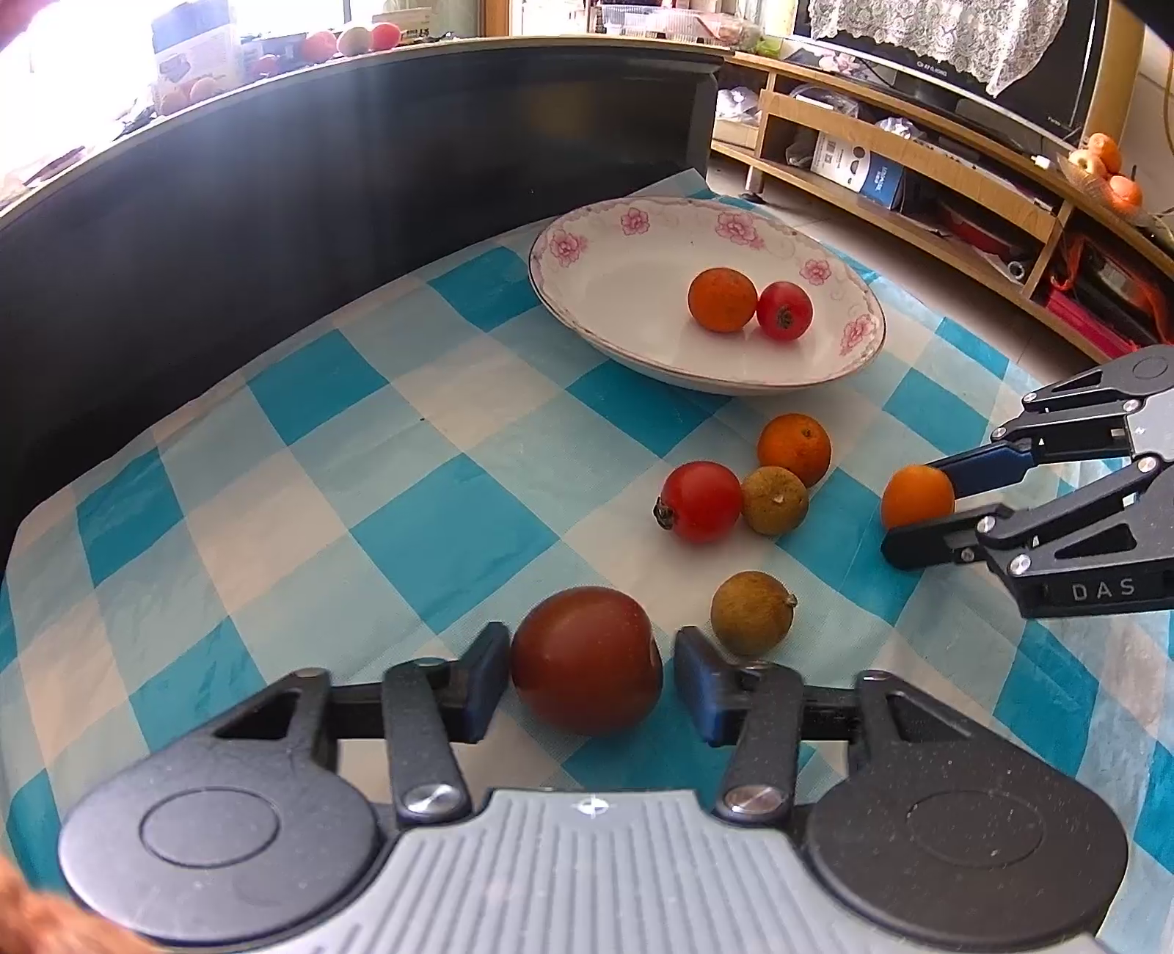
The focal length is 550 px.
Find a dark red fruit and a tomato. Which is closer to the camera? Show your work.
Dark red fruit: at (585, 658), depth ≈ 12.7 cm
Tomato: at (700, 501), depth ≈ 18.2 cm
Depths: 12.7 < 18.2
Closer to the camera: dark red fruit
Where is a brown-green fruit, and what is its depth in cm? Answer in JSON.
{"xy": [751, 613], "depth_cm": 15.9}
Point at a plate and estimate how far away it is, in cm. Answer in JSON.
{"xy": [579, 293], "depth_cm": 26.2}
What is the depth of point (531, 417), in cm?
22.8
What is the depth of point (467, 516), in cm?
19.6
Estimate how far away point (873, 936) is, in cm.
3.5
